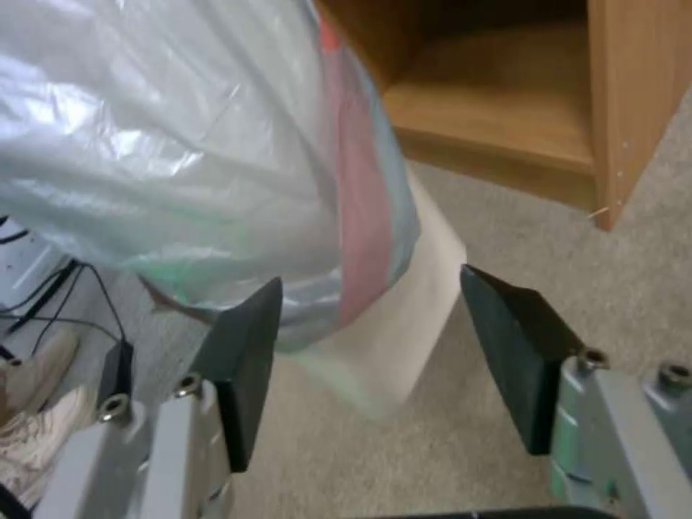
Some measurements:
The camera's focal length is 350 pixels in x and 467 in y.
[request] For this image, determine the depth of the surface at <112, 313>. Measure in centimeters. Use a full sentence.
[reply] The surface at <112, 313> appears at a camera distance of 97.0 cm.
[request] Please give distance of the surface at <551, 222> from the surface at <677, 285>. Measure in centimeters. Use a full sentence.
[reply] A straight line from the surface at <551, 222> to the surface at <677, 285> would be 13.5 cm long.
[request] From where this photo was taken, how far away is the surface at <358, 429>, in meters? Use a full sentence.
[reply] The camera sees the surface at <358, 429> at a depth of 0.425 m.
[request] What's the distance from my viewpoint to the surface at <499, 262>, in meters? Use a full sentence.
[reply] From where the picture was taken, the surface at <499, 262> is about 0.458 m away.
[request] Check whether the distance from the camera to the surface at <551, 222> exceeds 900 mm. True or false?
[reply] False.
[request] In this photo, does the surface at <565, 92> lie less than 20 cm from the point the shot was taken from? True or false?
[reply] False.
